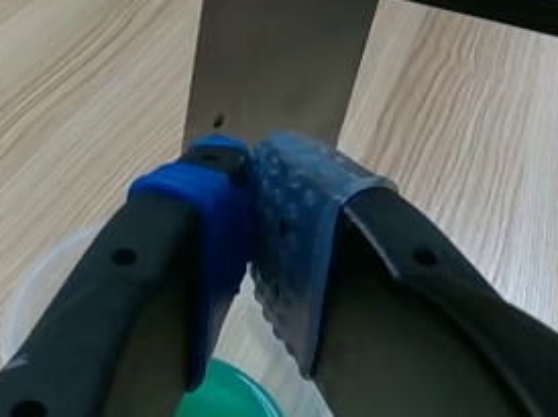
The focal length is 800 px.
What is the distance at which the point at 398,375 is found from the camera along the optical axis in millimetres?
94

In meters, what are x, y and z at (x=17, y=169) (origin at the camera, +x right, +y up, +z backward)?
(-0.130, 0.019, -0.385)

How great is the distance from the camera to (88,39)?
488 mm

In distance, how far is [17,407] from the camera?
69mm

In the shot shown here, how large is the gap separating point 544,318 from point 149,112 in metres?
0.22

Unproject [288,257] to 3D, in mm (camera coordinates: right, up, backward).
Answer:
(1, -7, -119)

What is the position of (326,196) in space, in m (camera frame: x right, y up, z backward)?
(0.006, 0.002, -0.106)

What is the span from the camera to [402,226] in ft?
0.33

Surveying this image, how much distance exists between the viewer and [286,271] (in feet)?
0.40

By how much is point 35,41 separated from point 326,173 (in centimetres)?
41.2

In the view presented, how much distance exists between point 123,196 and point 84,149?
0.04 meters

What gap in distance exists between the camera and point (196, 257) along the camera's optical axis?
0.11 m

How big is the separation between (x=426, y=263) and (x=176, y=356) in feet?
0.11

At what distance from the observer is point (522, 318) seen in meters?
0.08

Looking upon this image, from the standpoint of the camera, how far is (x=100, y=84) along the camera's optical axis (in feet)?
1.48

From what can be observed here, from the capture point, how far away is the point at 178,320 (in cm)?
10.2

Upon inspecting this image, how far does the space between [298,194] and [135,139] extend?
0.32 meters

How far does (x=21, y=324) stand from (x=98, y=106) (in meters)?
0.24
